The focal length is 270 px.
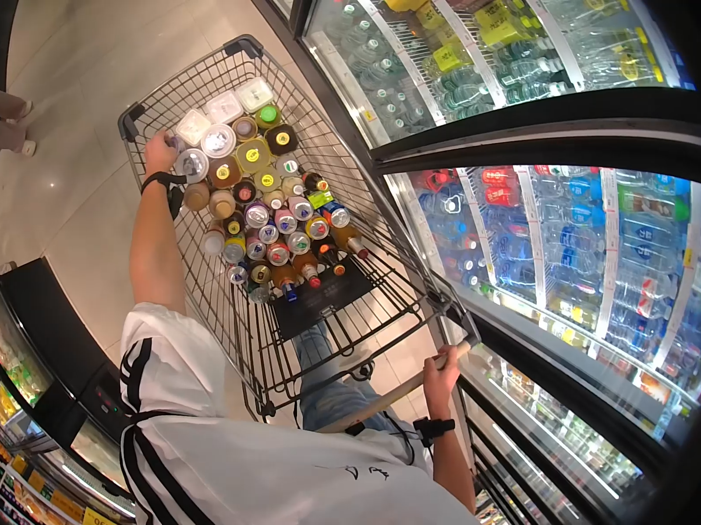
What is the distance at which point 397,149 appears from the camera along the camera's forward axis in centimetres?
81.4

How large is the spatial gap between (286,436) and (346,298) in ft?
1.454

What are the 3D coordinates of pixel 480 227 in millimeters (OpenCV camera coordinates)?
(467, -120, 872)

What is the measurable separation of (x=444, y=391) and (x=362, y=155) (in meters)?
0.867

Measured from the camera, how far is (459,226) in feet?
3.158

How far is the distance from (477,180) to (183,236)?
90.5cm

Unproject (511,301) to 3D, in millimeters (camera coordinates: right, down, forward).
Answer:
(647, 158, 927)

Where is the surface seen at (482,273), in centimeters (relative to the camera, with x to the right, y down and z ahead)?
(58.8, 5.2, 109.0)

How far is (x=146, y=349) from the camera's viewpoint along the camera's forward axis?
18.3 cm

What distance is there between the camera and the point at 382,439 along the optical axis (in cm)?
44.3

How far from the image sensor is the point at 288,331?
62.3 cm

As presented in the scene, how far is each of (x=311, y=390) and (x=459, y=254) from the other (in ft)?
2.822

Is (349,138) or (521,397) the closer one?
(349,138)

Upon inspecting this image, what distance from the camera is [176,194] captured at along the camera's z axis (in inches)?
16.18

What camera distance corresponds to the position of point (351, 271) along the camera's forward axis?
71.2 centimetres

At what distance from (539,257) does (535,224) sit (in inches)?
4.19

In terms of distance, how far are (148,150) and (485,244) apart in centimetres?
103.0

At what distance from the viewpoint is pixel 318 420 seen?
1.875 feet

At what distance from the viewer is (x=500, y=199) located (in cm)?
74.4
